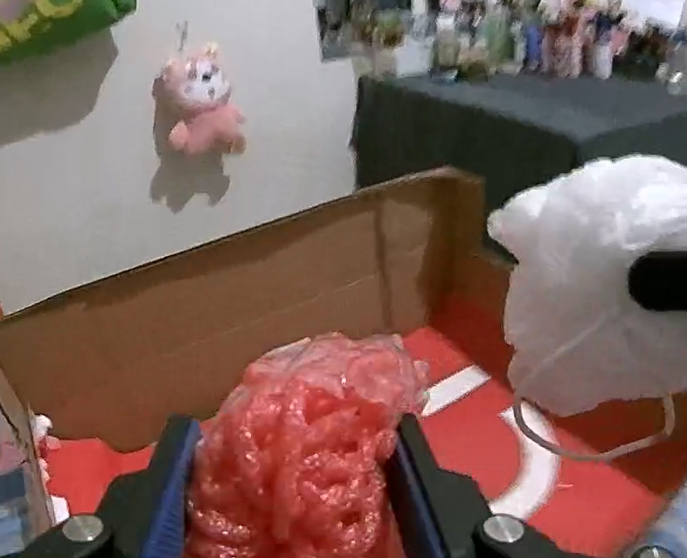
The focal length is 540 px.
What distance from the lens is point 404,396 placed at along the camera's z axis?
116mm

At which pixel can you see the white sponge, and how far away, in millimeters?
[596, 279], 145 millimeters

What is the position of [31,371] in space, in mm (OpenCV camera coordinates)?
(-195, 58, 293)

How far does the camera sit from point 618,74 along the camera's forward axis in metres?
1.31

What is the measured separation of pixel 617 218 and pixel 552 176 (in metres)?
0.80

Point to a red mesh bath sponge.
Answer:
[303,472]

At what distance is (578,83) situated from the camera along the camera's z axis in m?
1.18

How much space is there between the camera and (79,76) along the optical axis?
979mm

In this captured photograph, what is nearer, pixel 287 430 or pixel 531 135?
pixel 287 430

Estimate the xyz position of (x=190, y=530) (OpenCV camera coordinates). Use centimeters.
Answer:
(-3.1, 5.2, 9.9)

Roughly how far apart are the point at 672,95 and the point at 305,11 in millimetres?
937

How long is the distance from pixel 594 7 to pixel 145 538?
73.30 inches

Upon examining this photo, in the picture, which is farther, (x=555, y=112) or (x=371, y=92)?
(x=371, y=92)

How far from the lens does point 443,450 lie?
13.68 inches

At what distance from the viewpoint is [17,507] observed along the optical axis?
0.31m

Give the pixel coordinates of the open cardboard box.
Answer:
[221,299]

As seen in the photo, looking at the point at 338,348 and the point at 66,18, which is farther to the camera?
the point at 66,18

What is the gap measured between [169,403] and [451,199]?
0.862 ft

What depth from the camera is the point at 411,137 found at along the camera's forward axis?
1.20m

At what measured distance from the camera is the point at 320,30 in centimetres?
121.4
